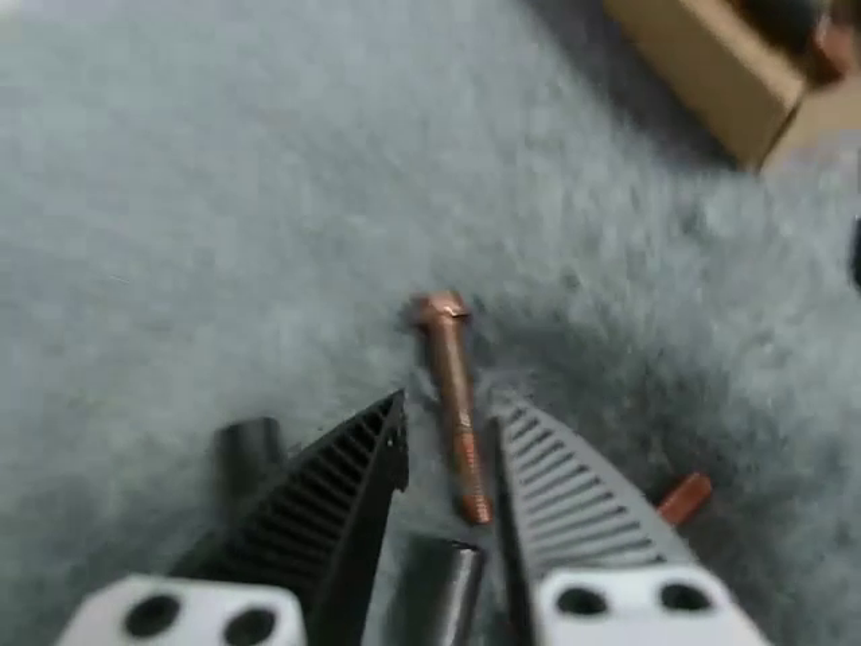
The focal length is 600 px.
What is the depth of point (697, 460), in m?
0.192
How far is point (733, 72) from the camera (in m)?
0.197
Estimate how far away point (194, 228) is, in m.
0.261
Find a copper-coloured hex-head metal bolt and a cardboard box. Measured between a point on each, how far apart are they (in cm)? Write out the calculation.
Copper-coloured hex-head metal bolt: at (444, 310), depth ≈ 21.3 cm
Cardboard box: at (743, 84), depth ≈ 19.6 cm
Gap across the image ≈ 12.0 cm
Depth gap = 21.3 − 19.6 = 1.7 cm
Total distance = √(gap across the image² + depth gap²) = √(12.0² + 1.7²) = 12.1 cm
